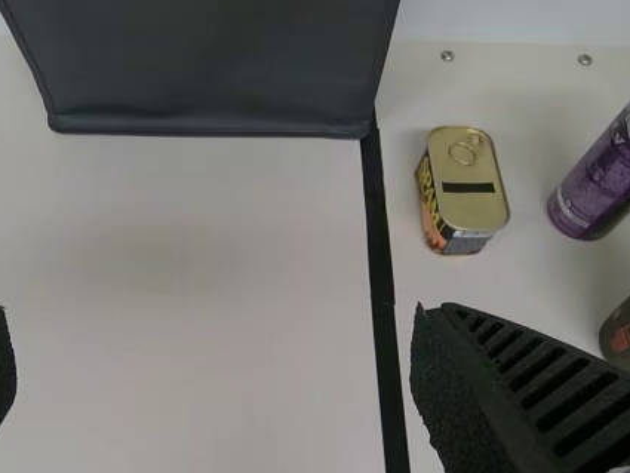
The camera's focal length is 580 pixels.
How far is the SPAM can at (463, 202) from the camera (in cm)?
49.3
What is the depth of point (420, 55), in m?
0.59
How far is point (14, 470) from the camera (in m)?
0.41
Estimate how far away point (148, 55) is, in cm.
46.0
